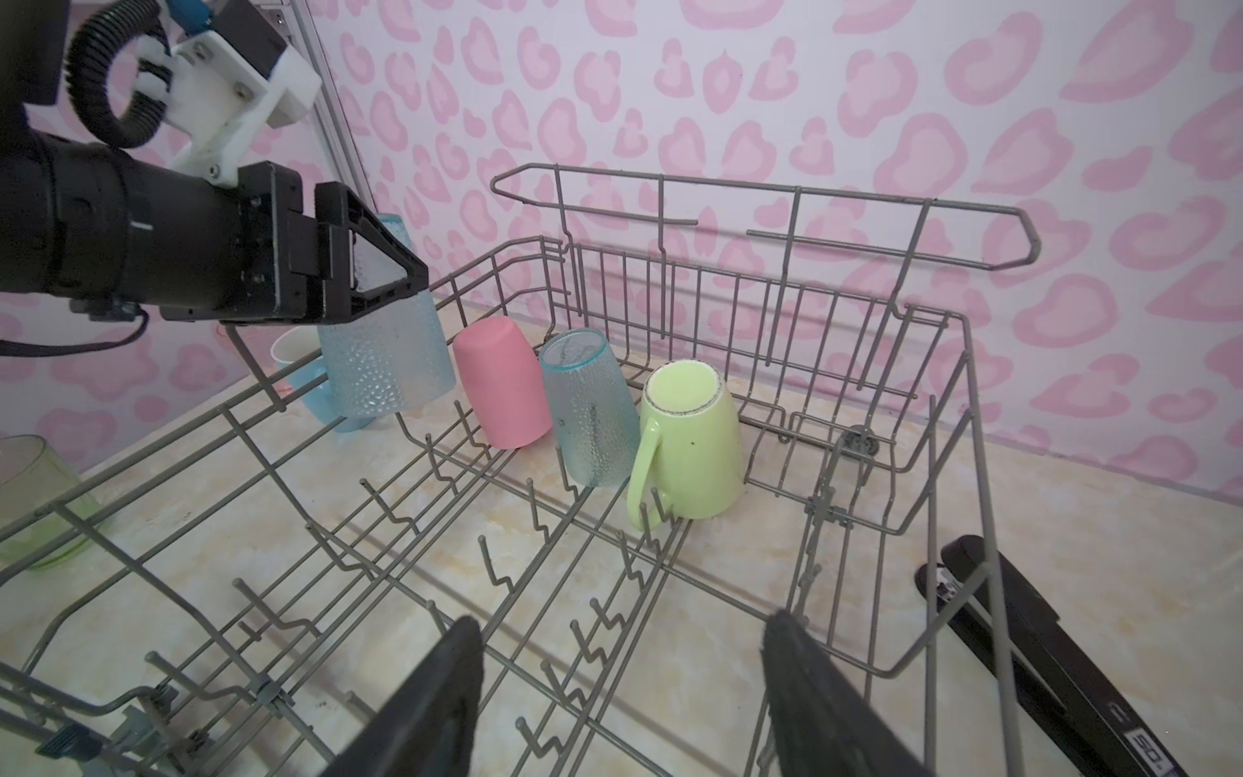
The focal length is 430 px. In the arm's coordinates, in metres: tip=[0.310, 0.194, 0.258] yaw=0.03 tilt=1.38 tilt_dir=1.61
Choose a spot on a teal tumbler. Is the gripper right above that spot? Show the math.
Teal tumbler: pixel (387, 357)
Going straight down, the gripper lands: below the image
Offset right in the image ≈ -0.149 m
Offset up in the image ≈ 0.196 m
Image right, in the arm's axes = (cos(yaw), sin(yaw)) = (cos(0.03), sin(0.03)) = (1.000, 0.030)
Image up, in the arm's axes = (-sin(yaw), cos(yaw)) = (-0.030, 1.000)
Move = offset right * image right + offset up * image up = -0.149 * (1.000, 0.030) + 0.196 * (-0.030, 1.000) = (-0.155, 0.192) m
Target = tip + move = (0.310, 0.194) + (-0.155, 0.192) = (0.155, 0.386) m
Length of the move = sqrt((-0.155)^2 + 0.192^2) = 0.247 m
Lined up (within 0.02 m)? 0.247 >= 0.02, so no
